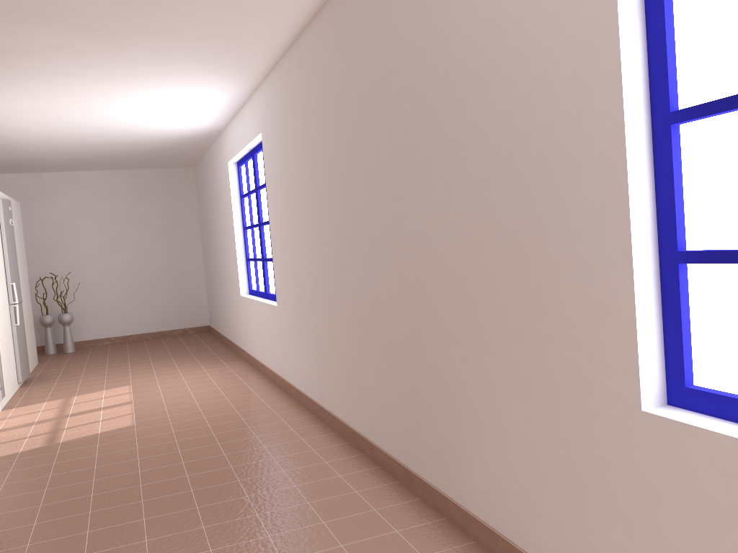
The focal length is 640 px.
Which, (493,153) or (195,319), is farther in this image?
(195,319)

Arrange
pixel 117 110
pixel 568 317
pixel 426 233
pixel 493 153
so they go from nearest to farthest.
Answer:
1. pixel 568 317
2. pixel 493 153
3. pixel 426 233
4. pixel 117 110

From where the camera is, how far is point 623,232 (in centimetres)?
161

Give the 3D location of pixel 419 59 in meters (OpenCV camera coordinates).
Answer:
(0.20, -0.86, 2.53)

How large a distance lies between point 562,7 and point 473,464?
5.30 ft

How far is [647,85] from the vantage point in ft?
5.21

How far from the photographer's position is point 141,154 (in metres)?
8.02

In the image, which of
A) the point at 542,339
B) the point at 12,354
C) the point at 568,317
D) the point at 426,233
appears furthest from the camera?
the point at 12,354

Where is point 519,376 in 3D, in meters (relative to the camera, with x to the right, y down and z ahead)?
(0.49, 0.33, 2.09)

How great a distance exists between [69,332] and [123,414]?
14.1ft

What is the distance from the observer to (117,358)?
786 centimetres

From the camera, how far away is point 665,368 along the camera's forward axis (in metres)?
1.63

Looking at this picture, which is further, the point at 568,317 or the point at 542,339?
the point at 542,339

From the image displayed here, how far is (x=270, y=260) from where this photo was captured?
5.81m

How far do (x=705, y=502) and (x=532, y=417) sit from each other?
0.65 metres

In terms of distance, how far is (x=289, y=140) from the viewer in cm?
445

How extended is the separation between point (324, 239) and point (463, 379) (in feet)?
5.63

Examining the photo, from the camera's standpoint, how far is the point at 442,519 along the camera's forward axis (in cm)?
268

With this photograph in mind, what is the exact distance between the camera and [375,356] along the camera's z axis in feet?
10.8

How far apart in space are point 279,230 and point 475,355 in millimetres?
2926

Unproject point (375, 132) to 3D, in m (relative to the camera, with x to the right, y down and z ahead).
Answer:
(0.03, -0.68, 3.01)

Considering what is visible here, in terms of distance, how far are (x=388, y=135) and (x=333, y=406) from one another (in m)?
1.93

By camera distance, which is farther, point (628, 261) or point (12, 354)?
point (12, 354)
